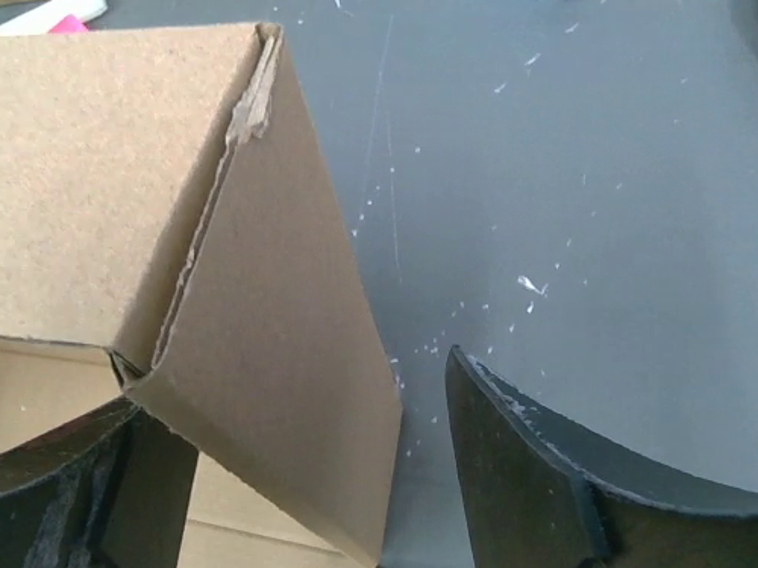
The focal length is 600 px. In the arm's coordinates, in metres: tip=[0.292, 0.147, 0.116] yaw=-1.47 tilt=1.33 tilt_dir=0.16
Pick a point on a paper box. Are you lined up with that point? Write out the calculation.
Paper box: pixel (97, 212)
Spot straight below the gripper: (327, 362)
Gap right in the picture ≈ -0.010 m
Gap up in the picture ≈ -0.005 m (measured in the arm's xy plane; from this camera angle, the point appears above the landing spot)
Picture right, in the arm's axes = (cos(yaw), sin(yaw)) = (cos(-1.47), sin(-1.47)) = (0.101, -0.995)
Picture up, in the arm's axes = (-sin(yaw), cos(yaw)) = (0.995, 0.101)
Move = gap right × picture right + gap up × picture up = -0.010 × (0.101, -0.995) + (-0.005) × (0.995, 0.101) = (-0.006, 0.009) m
Goal = tip + move = (0.292, 0.147) + (-0.006, 0.009) = (0.286, 0.156) m
Distance to move = √((-0.006)² + 0.009²) = 0.011 m
Lined up (within 0.02 m)? 0.011 < 0.02, so yes
